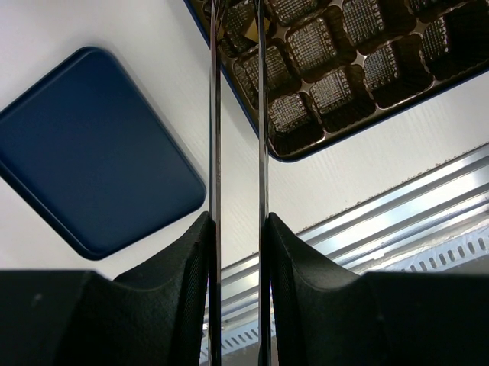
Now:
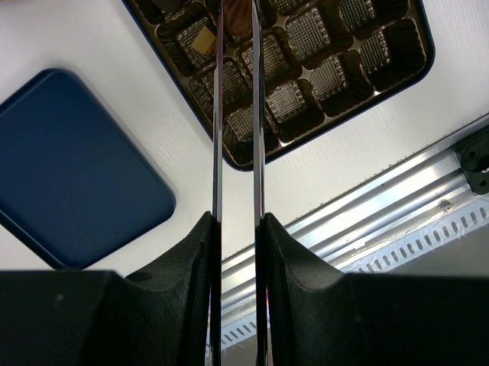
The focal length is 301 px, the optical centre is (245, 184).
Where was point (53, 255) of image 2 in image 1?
[79, 240]
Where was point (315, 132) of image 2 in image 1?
[365, 123]
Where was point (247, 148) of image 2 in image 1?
[285, 139]
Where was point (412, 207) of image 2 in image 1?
[457, 211]
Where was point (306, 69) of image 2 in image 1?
[361, 53]
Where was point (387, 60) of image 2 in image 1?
[446, 49]
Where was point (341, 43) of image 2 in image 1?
[401, 27]
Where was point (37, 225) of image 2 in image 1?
[65, 208]
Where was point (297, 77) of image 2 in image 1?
[350, 62]
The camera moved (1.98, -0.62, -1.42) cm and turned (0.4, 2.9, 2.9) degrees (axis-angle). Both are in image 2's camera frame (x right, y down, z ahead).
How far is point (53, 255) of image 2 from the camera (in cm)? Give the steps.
Match in image 1: (79, 240)
Lens distortion: small
Without the rotation = (79, 240) rotated by (-0.4, -2.9, -2.9) degrees = (62, 253)
Disparity in x = 62 - 53 = 9 px, too small to triangulate
Estimated depth ≈ 36.7 cm
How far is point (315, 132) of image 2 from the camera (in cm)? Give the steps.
Match in image 1: (365, 123)
Lens distortion: small
Without the rotation = (365, 123) rotated by (-0.4, -2.9, -2.9) degrees = (344, 121)
Disparity in x = 344 - 315 = 29 px
Pixels from centre = 344 - 245 = 99 px
Depth = (focal length · move right - pixels from centre · move ahead) / disparity = (301 · 1.98 - 99 · (-1.42)) / 29 = (595.98 - (-140.58)) / 29 = 736.56 / 29 = 25.4 cm
